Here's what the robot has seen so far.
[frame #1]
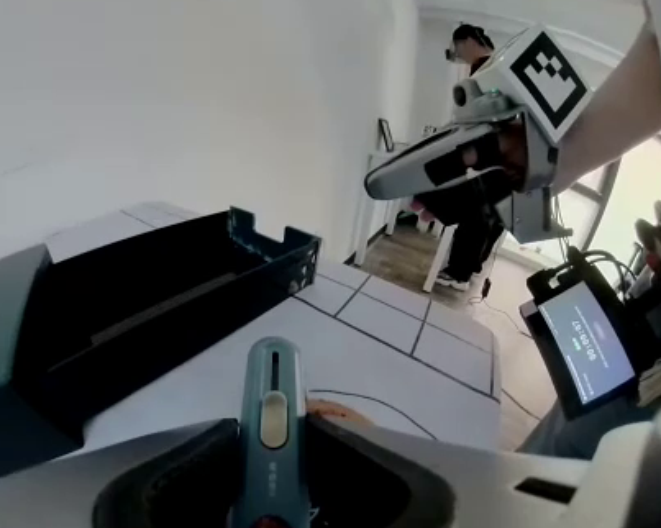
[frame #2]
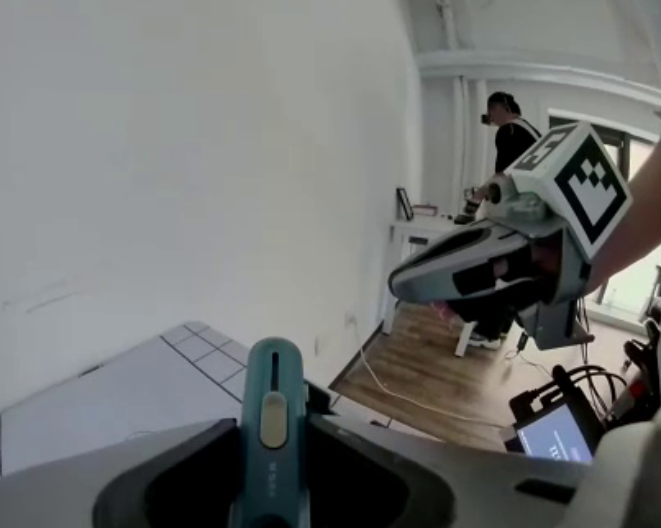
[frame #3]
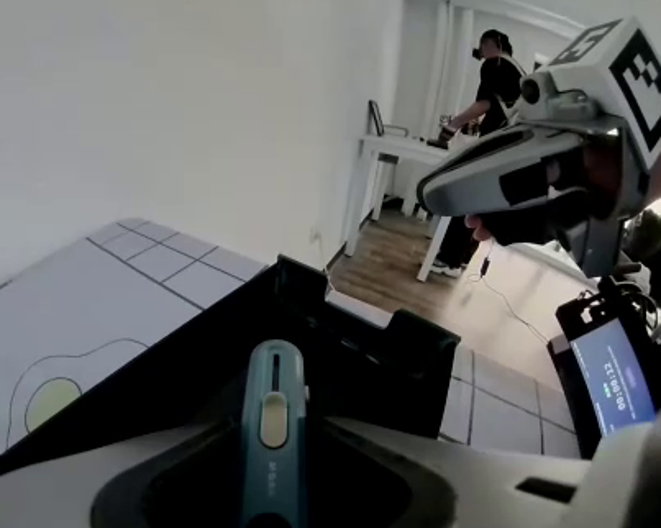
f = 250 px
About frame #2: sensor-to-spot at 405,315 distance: 1.90 metres.
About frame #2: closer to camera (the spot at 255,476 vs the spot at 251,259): The spot at 255,476.
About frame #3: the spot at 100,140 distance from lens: 0.22 metres.
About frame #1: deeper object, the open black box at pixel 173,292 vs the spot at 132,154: The spot at 132,154.
